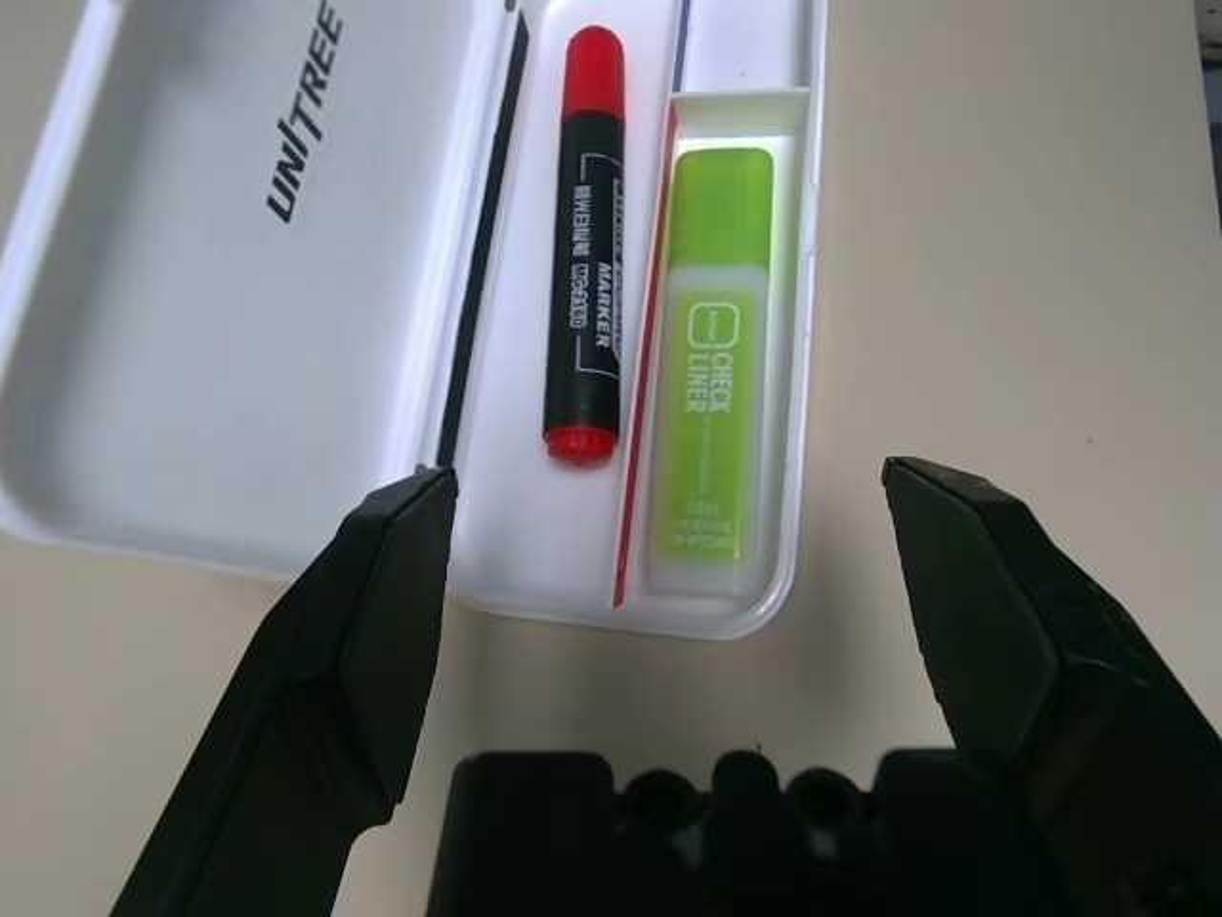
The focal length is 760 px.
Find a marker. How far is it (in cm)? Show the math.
Pixel: (587, 262)
Edges: (554, 244), (621, 246)
Apparent size = √((621 − 554)² + (246 − 244)²) = 67 px
True size ≈ 1.7 cm
Depth = focal length × true size ÷ apparent size = 760 × 1.7 ÷ 67 = 19.3 cm
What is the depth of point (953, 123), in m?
0.196
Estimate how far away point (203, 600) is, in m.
0.192
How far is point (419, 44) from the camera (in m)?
0.189
